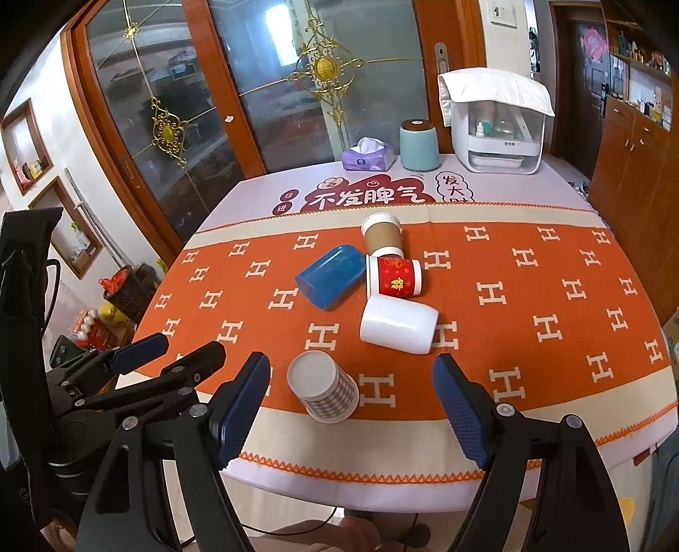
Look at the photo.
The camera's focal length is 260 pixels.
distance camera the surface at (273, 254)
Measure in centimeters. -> 54.5cm.
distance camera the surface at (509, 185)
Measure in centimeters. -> 57.3cm.
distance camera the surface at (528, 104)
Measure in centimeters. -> 41.5cm.
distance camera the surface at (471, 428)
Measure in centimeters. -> 7.8cm.
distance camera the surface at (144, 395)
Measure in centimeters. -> 8.3cm.
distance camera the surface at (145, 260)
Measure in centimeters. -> 127.9cm.
